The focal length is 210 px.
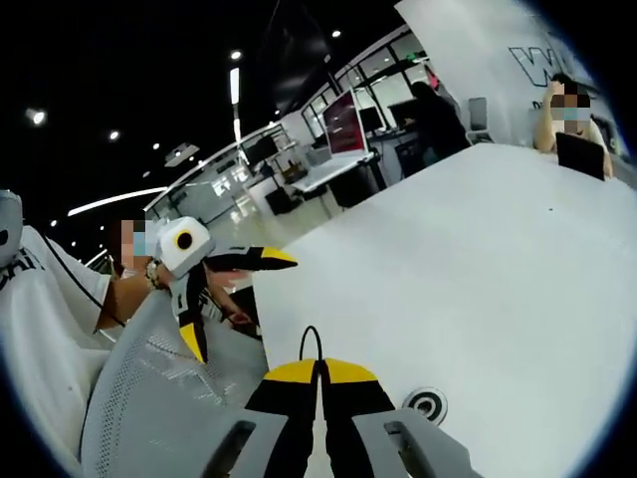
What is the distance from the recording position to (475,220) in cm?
32.2

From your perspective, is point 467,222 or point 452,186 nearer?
point 467,222

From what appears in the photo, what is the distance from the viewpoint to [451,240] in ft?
1.028

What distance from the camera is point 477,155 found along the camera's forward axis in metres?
0.587

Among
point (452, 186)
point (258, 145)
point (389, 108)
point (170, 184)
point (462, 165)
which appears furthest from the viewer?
point (170, 184)

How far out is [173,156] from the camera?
11.812ft

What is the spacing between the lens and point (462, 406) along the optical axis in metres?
0.122

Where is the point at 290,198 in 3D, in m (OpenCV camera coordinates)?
(-0.570, -1.055, 3.836)

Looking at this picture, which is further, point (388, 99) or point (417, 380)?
point (388, 99)

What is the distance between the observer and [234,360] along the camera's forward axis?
0.253 metres

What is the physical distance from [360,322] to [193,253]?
9.47 inches

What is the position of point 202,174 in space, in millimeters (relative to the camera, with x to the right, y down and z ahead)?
(-3022, -2052, 4510)

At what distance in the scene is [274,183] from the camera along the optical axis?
3752 millimetres

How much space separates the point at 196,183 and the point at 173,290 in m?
5.542

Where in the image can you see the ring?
(311,344)

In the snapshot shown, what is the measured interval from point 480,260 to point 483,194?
9.61 inches

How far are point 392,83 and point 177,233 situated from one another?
4137mm

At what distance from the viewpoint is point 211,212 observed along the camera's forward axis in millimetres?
4840
